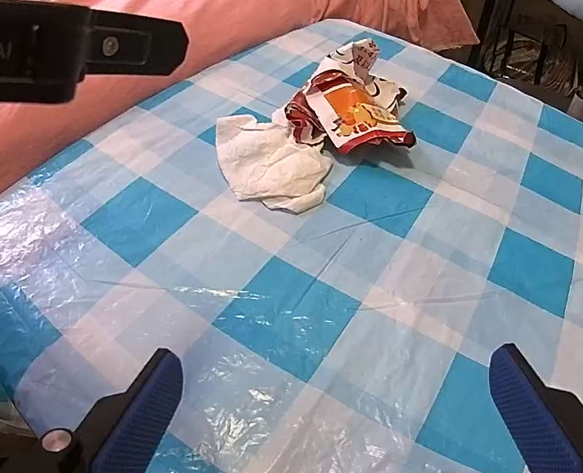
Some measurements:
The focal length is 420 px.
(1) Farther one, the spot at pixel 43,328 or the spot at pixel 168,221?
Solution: the spot at pixel 168,221
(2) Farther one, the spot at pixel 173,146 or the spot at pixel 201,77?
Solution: the spot at pixel 201,77
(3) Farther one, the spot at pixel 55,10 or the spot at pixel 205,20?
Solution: the spot at pixel 205,20
